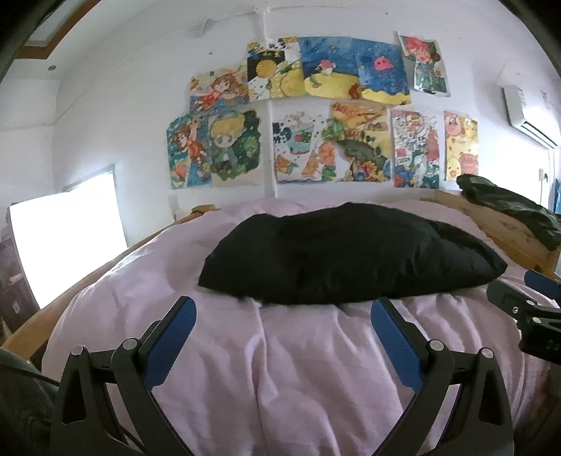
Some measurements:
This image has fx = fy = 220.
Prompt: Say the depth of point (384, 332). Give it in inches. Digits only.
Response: 3.6

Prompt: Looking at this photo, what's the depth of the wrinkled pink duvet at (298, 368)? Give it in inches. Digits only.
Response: 6.9

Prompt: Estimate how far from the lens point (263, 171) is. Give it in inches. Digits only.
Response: 35.8

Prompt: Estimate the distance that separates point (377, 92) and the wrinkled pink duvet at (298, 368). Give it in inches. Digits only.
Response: 40.7

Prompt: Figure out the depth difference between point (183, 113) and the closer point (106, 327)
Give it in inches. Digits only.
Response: 25.7

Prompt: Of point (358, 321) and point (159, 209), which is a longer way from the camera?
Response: point (159, 209)

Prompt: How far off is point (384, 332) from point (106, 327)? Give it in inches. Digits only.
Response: 11.5

